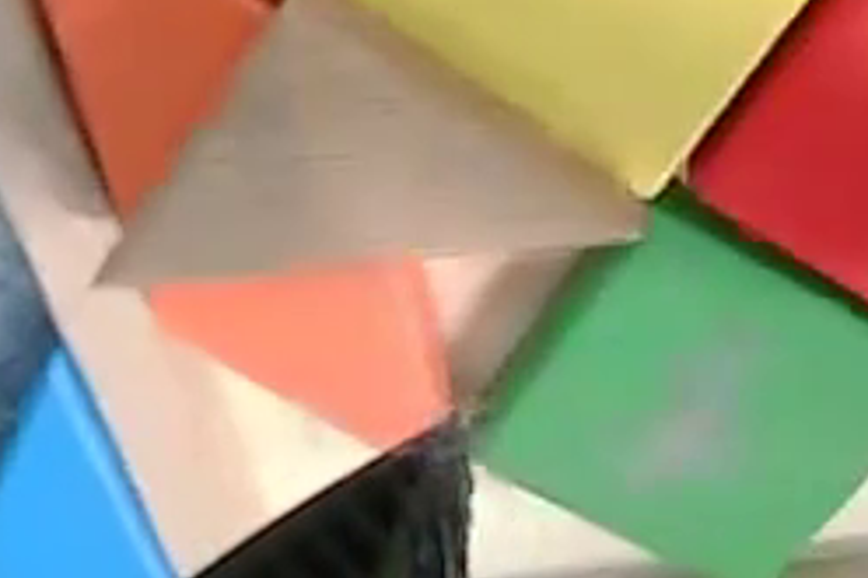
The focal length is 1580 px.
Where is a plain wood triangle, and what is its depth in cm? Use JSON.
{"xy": [348, 152], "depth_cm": 12.6}
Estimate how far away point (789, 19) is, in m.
0.129
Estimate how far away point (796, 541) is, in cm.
15.8
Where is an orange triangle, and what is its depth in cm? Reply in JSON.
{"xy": [341, 338], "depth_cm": 15.1}
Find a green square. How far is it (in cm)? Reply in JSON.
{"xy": [698, 397], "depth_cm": 14.9}
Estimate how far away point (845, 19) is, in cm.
12.8
